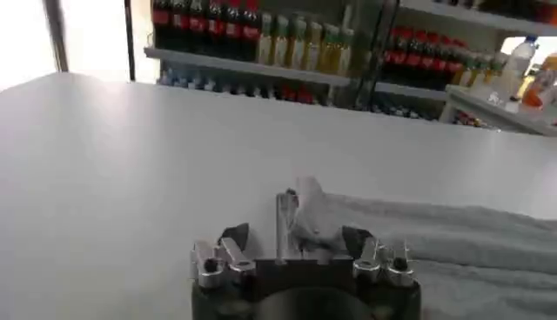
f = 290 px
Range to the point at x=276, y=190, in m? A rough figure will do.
Estimated at 0.29 metres.

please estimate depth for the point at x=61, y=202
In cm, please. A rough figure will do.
About 22 centimetres.

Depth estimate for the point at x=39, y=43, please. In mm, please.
The depth is 1724 millimetres.

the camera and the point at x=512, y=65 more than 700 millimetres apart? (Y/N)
Y

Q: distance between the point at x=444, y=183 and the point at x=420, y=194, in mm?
60 millimetres or so.

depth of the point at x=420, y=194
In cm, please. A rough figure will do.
Depth: 34 centimetres.

